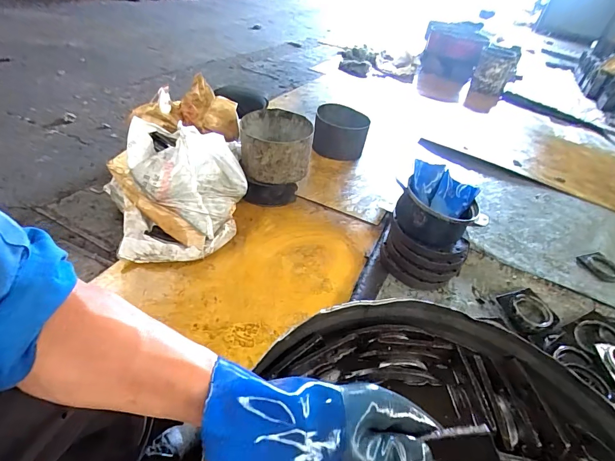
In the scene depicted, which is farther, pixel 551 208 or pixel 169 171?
pixel 551 208

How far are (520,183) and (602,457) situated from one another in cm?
161.3

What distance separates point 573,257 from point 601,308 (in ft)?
1.19

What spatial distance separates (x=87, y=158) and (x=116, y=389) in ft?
4.87

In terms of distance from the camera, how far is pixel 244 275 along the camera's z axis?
1.16m

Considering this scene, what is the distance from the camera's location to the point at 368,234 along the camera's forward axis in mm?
1436

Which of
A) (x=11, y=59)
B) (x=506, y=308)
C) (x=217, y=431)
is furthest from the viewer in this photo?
(x=11, y=59)

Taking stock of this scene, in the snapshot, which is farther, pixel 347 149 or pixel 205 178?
pixel 347 149

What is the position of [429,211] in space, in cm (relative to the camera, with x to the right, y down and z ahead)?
(34.9, -5.4, 104.7)

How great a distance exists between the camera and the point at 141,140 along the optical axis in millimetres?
1210

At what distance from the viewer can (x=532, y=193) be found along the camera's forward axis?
1801mm

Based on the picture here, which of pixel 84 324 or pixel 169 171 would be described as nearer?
pixel 84 324

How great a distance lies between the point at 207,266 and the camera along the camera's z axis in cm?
119.1

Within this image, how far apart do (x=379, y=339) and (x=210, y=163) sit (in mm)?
927

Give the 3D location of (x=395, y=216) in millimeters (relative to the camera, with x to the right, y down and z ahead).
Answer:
(290, -46, 1214)

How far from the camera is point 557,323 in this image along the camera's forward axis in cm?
109.7

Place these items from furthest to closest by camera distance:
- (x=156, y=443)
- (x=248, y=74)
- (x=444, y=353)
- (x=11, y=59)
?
1. (x=248, y=74)
2. (x=11, y=59)
3. (x=156, y=443)
4. (x=444, y=353)

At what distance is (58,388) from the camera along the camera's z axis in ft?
1.00

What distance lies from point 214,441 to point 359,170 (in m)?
1.60

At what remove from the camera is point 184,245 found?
121.6cm

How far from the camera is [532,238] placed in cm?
152.5

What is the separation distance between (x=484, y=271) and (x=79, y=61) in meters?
2.38

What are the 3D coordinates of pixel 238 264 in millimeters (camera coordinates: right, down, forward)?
(-229, 112, 1218)
